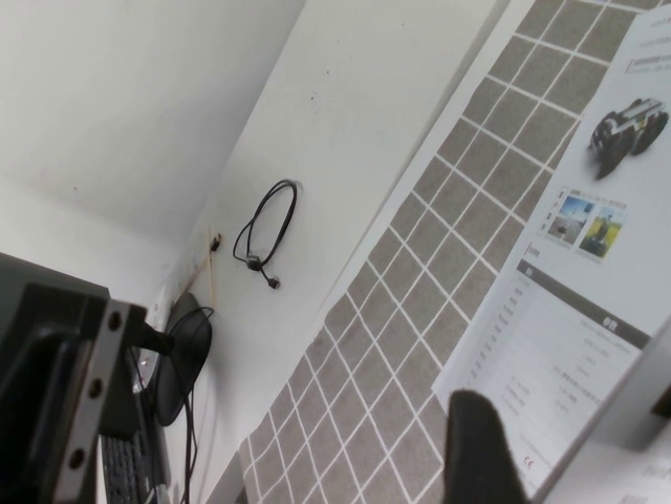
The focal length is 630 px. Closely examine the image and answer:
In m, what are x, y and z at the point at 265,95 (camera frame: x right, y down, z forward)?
(-0.116, -0.294, 1.099)

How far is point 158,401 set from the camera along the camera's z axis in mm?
984

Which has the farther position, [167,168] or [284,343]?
[167,168]

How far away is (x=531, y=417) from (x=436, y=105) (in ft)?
1.077

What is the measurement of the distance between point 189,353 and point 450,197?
0.535 meters

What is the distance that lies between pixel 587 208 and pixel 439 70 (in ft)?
0.929

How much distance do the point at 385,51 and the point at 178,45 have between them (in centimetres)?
49.4

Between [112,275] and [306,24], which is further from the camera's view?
[112,275]

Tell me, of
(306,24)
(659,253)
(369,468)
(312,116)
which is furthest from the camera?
(306,24)

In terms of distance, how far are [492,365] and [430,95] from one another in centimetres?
30.2

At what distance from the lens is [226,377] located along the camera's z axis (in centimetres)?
83.4

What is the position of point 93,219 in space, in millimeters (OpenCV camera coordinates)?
(-448, -86, 1198)

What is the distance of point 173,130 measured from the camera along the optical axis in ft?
3.794

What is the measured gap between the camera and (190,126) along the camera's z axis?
1.161m

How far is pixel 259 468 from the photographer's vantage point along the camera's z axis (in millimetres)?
650

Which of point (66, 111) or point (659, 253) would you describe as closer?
point (659, 253)

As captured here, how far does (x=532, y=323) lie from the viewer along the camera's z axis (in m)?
0.394

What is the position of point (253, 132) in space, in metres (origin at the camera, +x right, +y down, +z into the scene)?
(-0.138, -0.229, 1.096)

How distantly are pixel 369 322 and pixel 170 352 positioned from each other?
0.504 metres

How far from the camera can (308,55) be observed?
967 mm

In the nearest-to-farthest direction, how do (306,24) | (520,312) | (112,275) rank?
(520,312) → (306,24) → (112,275)

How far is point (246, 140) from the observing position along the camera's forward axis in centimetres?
111.4

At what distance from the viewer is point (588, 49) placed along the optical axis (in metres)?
0.444
